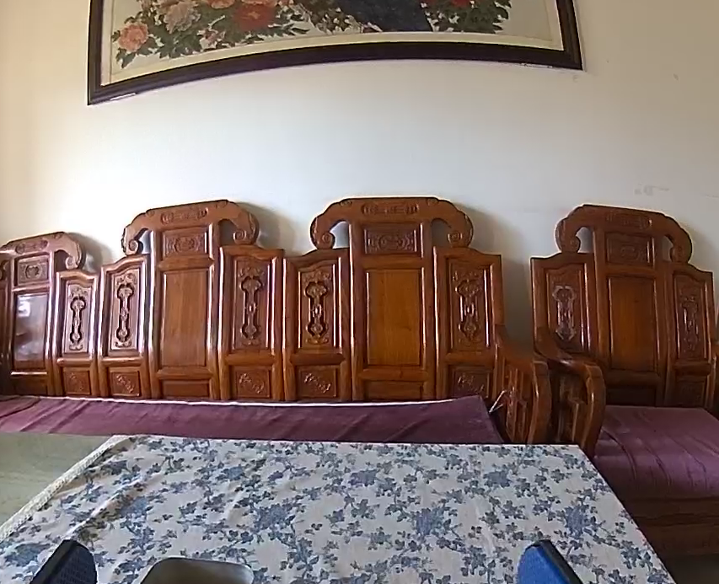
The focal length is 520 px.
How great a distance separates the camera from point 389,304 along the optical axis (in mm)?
1658

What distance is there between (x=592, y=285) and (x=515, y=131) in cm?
56.5

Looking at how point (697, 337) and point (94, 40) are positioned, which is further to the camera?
point (94, 40)

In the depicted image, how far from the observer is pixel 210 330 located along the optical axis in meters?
1.705

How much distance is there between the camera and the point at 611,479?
3.293ft

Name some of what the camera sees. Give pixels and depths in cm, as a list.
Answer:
- armchair [663,409]: 144.7 cm

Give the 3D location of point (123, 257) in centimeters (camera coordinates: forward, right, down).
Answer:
(178.2, -85.8, -15.6)

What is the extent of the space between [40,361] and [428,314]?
4.883ft

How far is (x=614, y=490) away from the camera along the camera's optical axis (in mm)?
990

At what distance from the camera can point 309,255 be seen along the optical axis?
1.712m

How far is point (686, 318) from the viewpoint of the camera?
60.65 inches

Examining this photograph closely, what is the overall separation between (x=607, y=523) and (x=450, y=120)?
4.494 feet

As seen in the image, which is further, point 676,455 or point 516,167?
point 516,167

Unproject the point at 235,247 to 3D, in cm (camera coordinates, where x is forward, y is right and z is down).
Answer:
(173.6, -41.5, -16.0)

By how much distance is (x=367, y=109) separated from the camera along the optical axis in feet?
5.596

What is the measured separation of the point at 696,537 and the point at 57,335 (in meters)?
2.197

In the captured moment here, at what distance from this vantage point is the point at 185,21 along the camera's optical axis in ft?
5.612

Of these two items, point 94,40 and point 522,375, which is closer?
point 522,375
